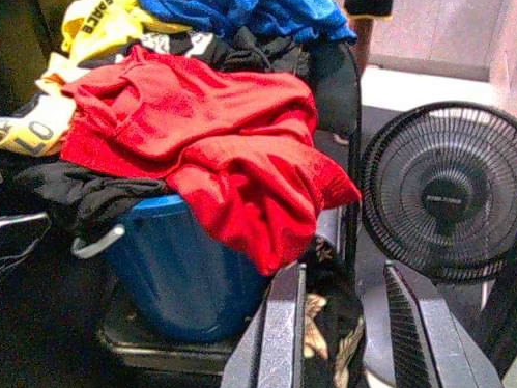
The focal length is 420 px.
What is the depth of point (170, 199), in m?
0.42
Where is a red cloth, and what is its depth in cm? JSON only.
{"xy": [227, 137], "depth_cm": 44.7}
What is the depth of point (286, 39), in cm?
59.3
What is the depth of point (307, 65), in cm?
62.1
